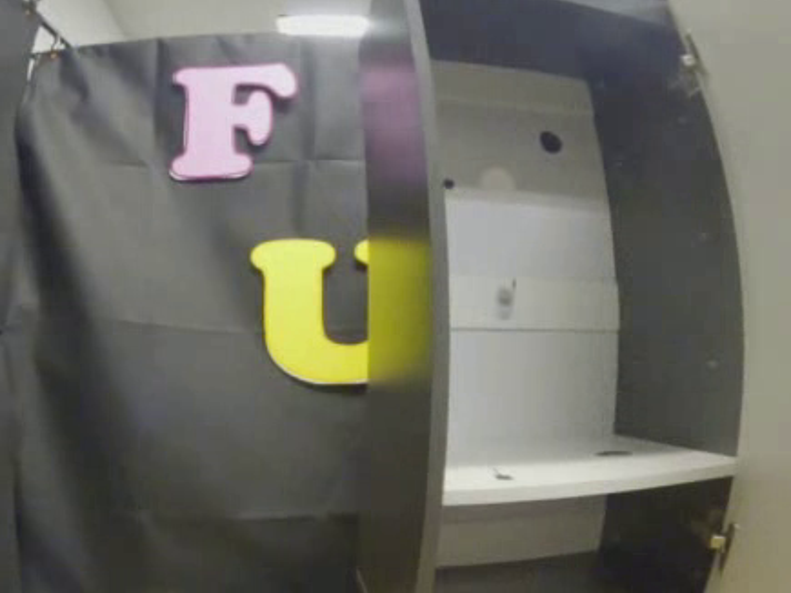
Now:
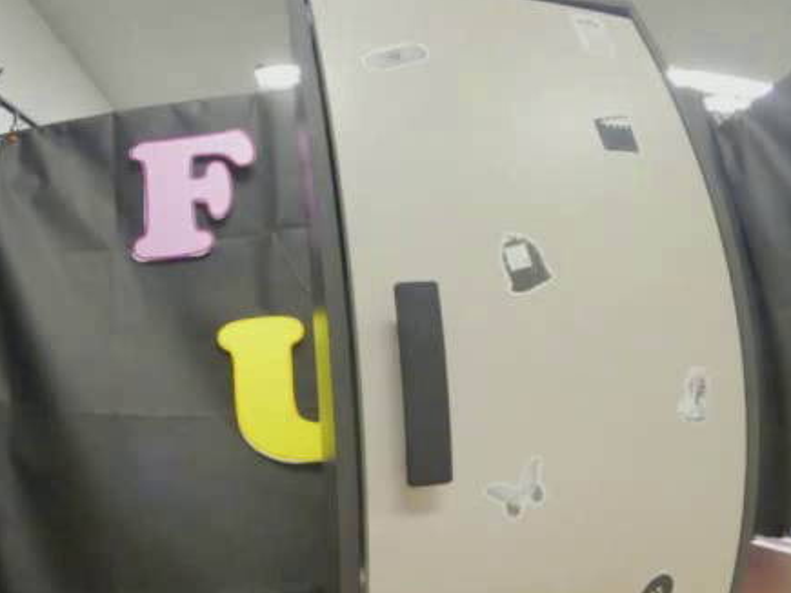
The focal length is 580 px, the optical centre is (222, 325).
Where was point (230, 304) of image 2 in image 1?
[263, 226]
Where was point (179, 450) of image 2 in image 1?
[206, 364]
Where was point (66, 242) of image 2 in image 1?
[104, 156]
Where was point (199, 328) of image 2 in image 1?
[231, 246]
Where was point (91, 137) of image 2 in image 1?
[133, 59]
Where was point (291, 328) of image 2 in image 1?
[323, 252]
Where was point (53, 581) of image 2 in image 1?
[71, 496]
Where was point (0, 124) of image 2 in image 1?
[40, 43]
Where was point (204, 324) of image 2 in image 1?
[237, 243]
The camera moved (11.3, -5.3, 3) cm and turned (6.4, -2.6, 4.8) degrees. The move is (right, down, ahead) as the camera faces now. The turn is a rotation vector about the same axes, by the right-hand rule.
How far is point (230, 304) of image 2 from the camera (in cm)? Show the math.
In image 1: (263, 226)
Lens distortion: too large to triangulate
Estimated depth ~ 115.3 cm
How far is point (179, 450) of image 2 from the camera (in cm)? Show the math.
In image 1: (206, 364)
Lens distortion: too large to triangulate
Estimated depth ~ 103.2 cm
